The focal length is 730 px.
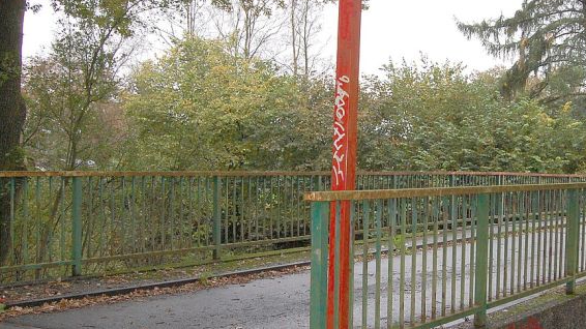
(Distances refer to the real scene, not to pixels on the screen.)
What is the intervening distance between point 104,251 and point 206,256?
1.71 metres

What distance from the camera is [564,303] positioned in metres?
5.95

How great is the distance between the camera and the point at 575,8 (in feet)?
114

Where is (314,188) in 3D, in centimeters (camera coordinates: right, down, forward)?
(32, 36, 1090)

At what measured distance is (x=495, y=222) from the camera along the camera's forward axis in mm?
5103

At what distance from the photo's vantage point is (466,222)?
4758 millimetres

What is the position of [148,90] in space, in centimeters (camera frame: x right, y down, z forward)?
(-368, -191, 1928)

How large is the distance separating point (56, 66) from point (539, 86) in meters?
26.9

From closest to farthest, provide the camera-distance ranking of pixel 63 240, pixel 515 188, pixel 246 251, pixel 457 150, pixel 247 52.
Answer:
pixel 515 188 < pixel 63 240 < pixel 246 251 < pixel 457 150 < pixel 247 52

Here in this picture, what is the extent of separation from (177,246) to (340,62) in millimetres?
5651

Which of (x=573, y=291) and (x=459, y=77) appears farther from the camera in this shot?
(x=459, y=77)

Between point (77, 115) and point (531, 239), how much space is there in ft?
34.0

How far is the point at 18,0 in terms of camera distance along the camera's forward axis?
9.83 m

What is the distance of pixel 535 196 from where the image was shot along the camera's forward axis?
18.5ft

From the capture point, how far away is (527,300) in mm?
5891

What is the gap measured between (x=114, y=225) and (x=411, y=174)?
5.73 metres

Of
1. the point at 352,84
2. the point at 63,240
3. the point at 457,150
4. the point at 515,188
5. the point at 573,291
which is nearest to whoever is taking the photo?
the point at 352,84

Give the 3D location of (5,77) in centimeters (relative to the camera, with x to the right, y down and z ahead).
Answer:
(-355, -110, 955)

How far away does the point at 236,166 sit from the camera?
59.4 feet

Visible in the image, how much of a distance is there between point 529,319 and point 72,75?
10.8 meters

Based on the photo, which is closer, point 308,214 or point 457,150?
point 308,214

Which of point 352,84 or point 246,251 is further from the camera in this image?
point 246,251

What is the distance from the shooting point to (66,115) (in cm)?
1434
